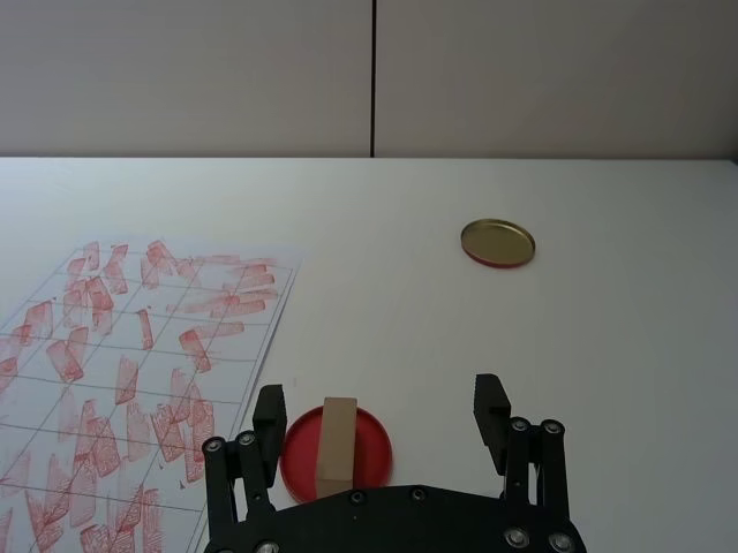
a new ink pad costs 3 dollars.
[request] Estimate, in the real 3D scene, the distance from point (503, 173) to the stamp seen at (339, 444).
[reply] ~36.8 cm
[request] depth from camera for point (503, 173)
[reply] ~49.8 cm
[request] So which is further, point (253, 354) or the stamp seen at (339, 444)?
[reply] point (253, 354)
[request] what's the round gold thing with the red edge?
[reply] it looks like a metal jar lid lying upside down.
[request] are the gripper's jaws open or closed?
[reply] they're open
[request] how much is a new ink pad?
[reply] a new ink pad costs 3 dollars.
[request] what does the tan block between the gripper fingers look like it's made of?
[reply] it looks like it's made of wood.
